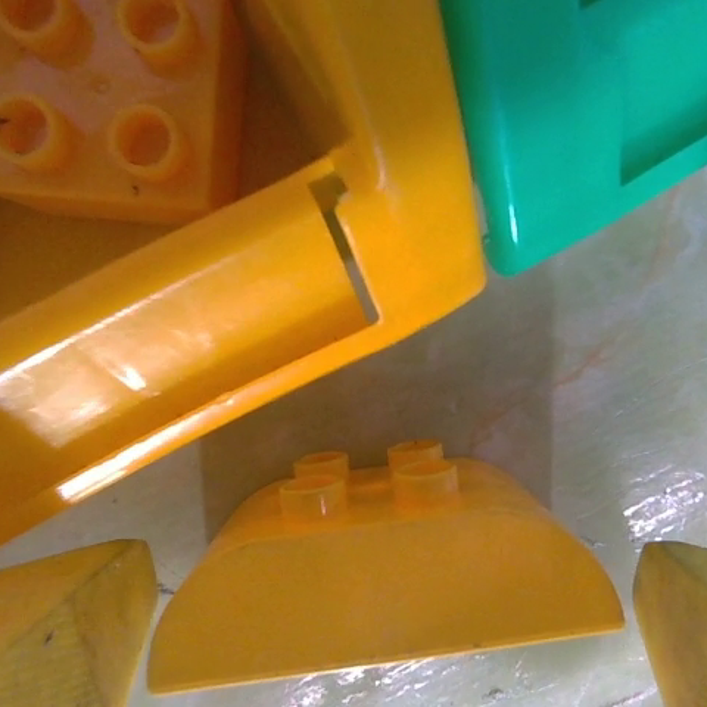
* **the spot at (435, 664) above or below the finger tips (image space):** below
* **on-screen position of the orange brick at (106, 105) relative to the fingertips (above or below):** above
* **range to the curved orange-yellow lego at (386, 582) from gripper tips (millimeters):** 20
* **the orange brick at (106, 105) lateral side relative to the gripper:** left
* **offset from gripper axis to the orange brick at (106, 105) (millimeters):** 40 to the left, 64 up
